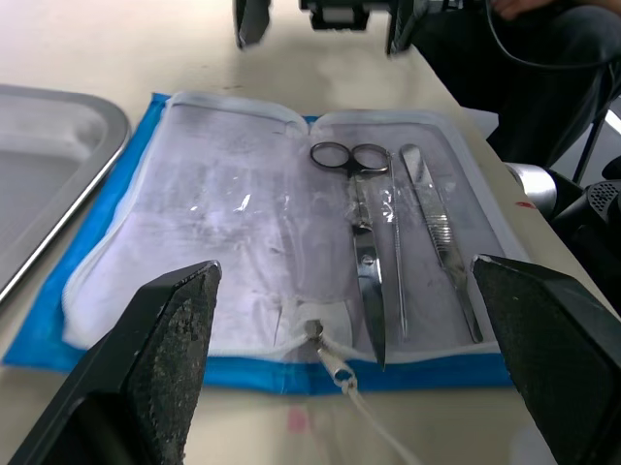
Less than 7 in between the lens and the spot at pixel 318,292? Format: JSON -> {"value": true}
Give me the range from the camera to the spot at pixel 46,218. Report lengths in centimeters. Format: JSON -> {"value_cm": 16.3}
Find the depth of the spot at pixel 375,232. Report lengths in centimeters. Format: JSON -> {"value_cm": 16.8}
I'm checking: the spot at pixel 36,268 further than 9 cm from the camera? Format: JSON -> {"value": true}
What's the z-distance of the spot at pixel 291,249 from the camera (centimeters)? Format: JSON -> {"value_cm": 15.9}
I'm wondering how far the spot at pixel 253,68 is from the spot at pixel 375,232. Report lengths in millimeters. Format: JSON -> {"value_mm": 198}
